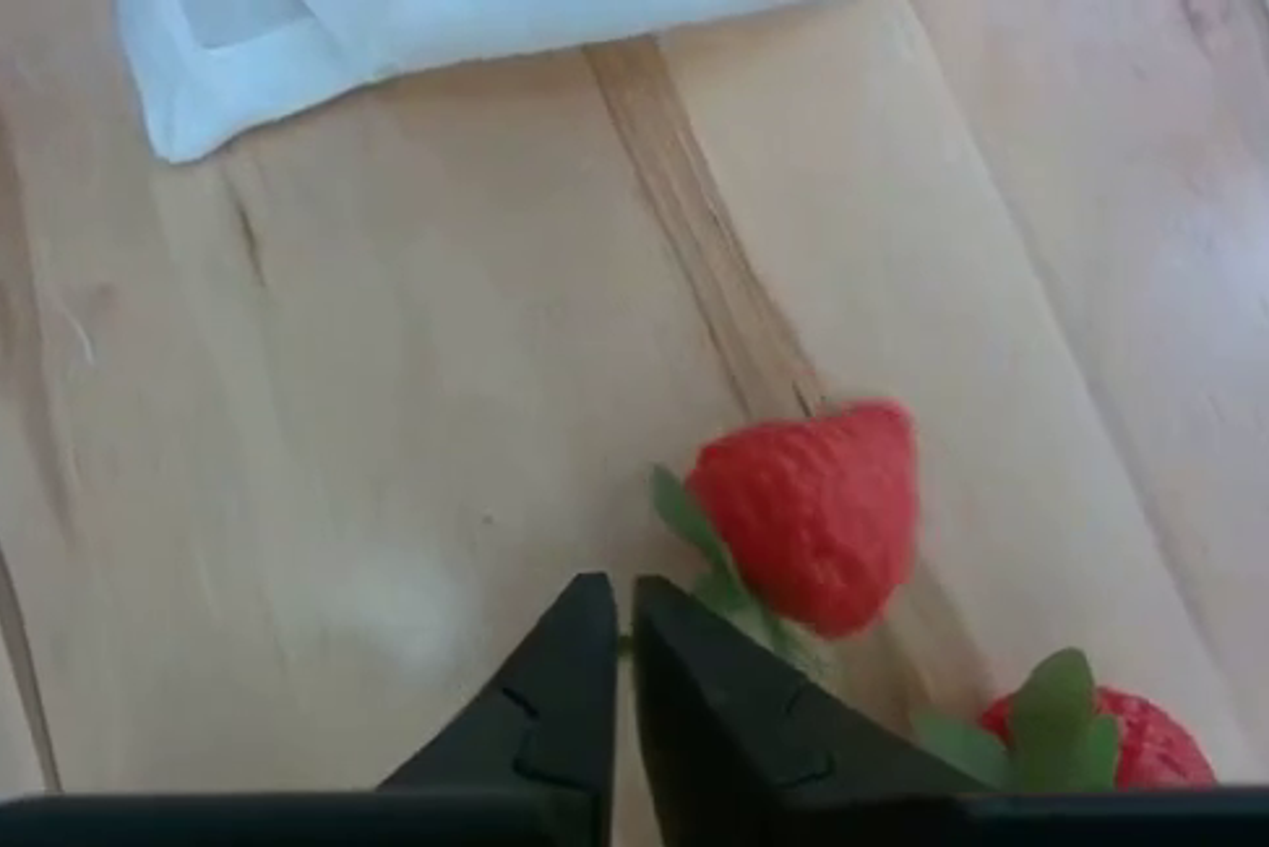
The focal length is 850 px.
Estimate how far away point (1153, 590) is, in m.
0.13
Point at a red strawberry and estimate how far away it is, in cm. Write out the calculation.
Position in the image: (801, 483)
Opposite edges: (792, 423), (839, 634)
Span in the image = √((839 − 792)² + (634 − 423)²) = 216 px
Real span ≈ 3.0 cm
Distance = focal length × real span / span in the image = 850 × 3.0 / 216 = 11.8 cm
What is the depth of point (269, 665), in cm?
13.1
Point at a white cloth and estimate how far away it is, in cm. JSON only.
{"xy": [238, 61], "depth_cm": 13.5}
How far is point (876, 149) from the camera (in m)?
0.14
